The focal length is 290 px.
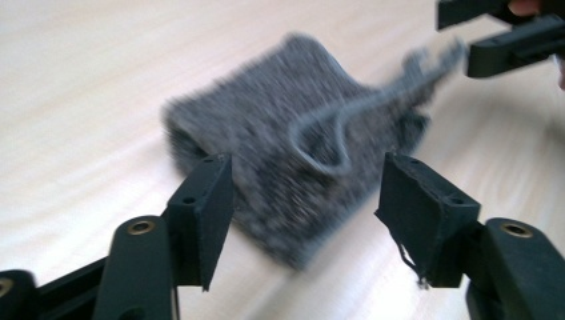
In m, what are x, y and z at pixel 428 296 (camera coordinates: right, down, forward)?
(0.079, 0.074, 0.156)

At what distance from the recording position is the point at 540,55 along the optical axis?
156 millimetres

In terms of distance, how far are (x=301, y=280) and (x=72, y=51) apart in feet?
0.788

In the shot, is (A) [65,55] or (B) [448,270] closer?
(B) [448,270]

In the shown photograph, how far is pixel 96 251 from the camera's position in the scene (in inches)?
5.67

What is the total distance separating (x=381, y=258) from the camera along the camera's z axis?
0.165 meters

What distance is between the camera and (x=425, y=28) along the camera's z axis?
339 mm

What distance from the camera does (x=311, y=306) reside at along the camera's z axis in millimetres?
144

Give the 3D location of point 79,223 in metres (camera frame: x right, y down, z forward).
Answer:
(-0.107, 0.033, 0.151)

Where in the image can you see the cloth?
[287,134]

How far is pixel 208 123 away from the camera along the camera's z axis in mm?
163

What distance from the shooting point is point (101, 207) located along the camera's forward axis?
0.157 meters

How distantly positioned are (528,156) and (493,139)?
2.9 centimetres

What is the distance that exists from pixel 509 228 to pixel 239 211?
12.2 centimetres

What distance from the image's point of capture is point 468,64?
16.5cm

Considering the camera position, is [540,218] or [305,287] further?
[540,218]

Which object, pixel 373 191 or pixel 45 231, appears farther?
pixel 373 191

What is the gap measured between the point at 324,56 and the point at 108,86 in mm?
161
